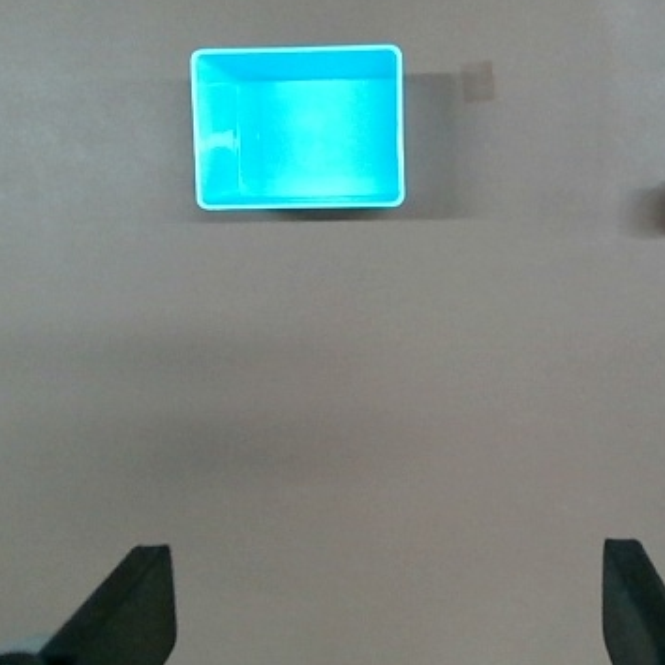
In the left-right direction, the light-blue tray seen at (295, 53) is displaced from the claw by 8.7 cm left.
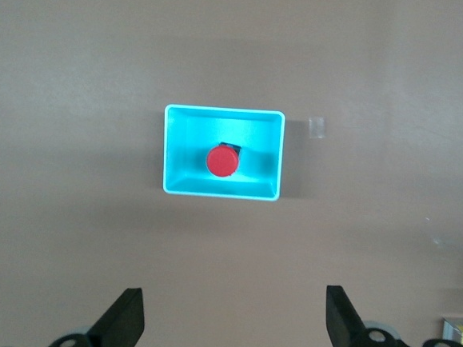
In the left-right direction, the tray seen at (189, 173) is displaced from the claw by 8.6 cm left.
